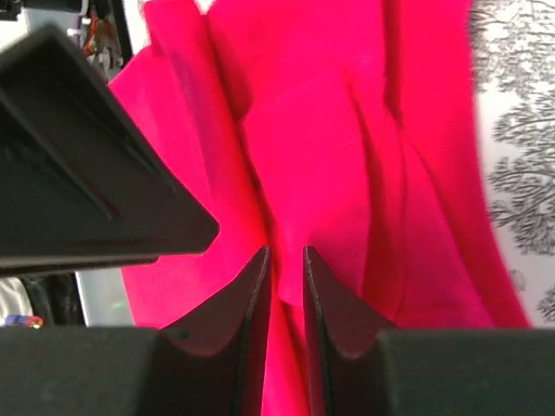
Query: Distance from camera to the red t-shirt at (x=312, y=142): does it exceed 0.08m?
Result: yes
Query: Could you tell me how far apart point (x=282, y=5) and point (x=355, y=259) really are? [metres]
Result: Just about 0.101m.
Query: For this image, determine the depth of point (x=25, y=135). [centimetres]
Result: It's 11.1cm away.
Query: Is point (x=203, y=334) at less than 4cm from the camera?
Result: no
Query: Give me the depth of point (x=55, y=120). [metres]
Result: I'd say 0.119m.
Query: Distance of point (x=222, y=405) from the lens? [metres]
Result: I'd estimate 0.056m.
